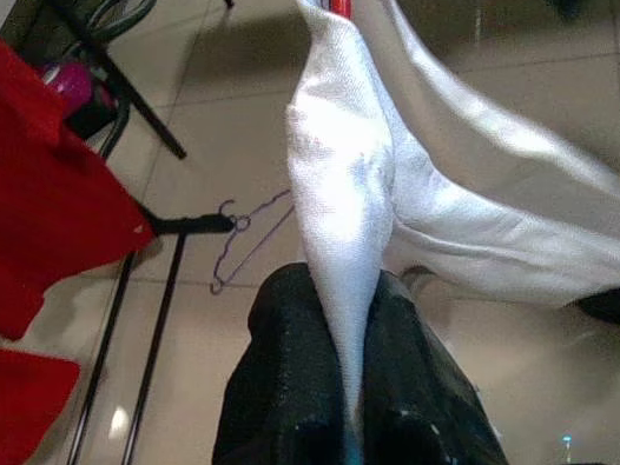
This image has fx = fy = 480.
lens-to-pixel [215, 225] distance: 1.106 metres
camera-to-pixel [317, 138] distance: 0.075 metres
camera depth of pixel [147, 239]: 1.016 metres
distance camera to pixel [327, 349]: 0.063 metres
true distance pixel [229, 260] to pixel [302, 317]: 1.020 metres
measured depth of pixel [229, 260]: 1.070 metres
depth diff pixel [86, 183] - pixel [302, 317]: 0.756 metres
